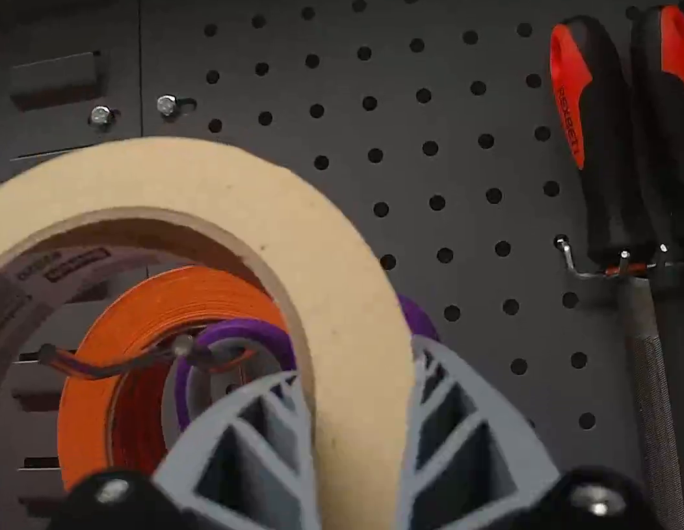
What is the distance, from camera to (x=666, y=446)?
234mm

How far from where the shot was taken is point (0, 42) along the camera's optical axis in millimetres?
324

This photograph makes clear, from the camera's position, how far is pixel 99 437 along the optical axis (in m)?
0.206

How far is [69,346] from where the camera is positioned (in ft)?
0.997

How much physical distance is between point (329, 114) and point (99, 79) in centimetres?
12.3

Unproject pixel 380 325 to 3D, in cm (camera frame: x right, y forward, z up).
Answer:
(0.6, 10.5, -1.0)

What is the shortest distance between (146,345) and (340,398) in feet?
0.392

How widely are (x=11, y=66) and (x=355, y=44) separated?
18.7 centimetres

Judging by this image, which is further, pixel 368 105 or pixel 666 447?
pixel 368 105

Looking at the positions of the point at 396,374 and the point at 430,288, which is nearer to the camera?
the point at 396,374

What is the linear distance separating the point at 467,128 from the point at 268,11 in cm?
11.5

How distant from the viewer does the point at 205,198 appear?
0.385 ft

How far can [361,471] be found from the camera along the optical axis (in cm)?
10.0

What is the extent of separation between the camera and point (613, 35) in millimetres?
273

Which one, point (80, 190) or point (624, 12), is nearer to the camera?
point (80, 190)

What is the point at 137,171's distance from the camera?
0.398ft

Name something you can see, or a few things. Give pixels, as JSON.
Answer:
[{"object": "cream tape roll", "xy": [107, 348]}]

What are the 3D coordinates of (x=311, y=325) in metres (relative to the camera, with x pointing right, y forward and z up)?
(-0.005, 0.104, -0.010)
